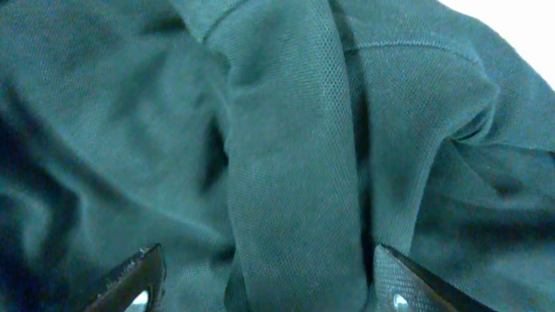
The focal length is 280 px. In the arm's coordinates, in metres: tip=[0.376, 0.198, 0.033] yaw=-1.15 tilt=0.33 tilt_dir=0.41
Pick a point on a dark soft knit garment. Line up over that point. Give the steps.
Dark soft knit garment: pixel (272, 134)
Going straight down, the gripper lands at: (274, 249)
Gap right in the picture ≈ 0.000 m
Gap up in the picture ≈ 0.042 m
Picture right, in the arm's axes = (cos(yaw), sin(yaw)) = (cos(-1.15), sin(-1.15)) = (0.408, -0.913)
Picture up, in the arm's axes = (-sin(yaw), cos(yaw)) = (0.913, 0.408)
Move = gap right × picture right + gap up × picture up = 0.000 × (0.408, -0.913) + 0.042 × (0.913, 0.408) = (0.038, 0.017) m
New position = tip + move = (0.376, 0.198) + (0.038, 0.017) = (0.414, 0.215) m
Length of the move = √(0.038² + 0.017²) = 0.042 m
Lined up before the move (within 0.02 m)? 0.042 ≥ 0.02, so no
